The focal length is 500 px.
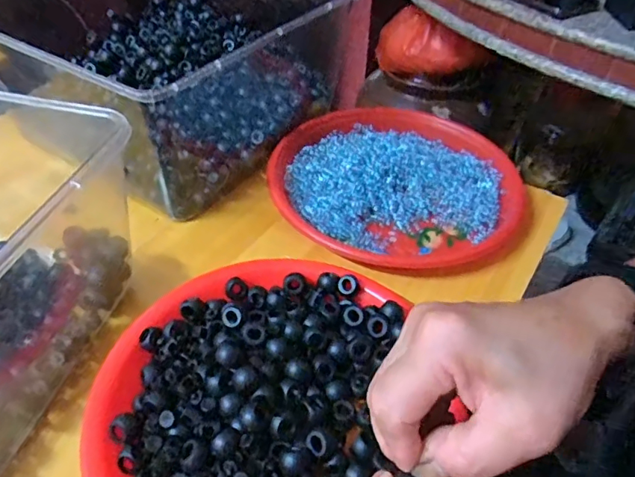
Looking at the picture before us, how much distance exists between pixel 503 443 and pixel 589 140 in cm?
108.5

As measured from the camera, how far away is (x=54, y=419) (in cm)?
33.0

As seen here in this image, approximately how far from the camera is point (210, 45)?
0.538 m

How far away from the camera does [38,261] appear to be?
0.405 metres

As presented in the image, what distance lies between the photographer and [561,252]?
1097 millimetres

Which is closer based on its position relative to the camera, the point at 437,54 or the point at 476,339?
the point at 476,339

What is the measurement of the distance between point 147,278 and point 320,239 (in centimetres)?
14.8

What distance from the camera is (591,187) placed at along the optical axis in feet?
3.962

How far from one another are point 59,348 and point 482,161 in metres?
0.422

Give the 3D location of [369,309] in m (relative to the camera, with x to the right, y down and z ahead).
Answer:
(0.039, 0.053, 0.374)

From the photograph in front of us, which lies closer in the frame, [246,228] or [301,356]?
[301,356]

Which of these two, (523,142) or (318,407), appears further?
(523,142)

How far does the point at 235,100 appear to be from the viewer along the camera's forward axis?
0.515 meters

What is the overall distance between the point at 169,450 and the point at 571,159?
1.150m

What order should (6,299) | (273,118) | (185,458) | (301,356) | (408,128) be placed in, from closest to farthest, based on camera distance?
1. (185,458)
2. (301,356)
3. (6,299)
4. (273,118)
5. (408,128)

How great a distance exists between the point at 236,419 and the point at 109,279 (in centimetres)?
13.8

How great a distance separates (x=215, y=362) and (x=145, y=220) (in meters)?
0.207

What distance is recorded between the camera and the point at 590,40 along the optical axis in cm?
60.2

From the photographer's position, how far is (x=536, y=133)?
1133 millimetres

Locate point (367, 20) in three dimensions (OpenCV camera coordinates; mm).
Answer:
(116, -510, 1174)

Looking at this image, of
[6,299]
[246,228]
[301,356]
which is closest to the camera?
[301,356]

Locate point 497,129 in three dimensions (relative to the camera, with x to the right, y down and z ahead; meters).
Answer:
(0.414, -0.249, 1.149)

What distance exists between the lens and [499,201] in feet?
1.594
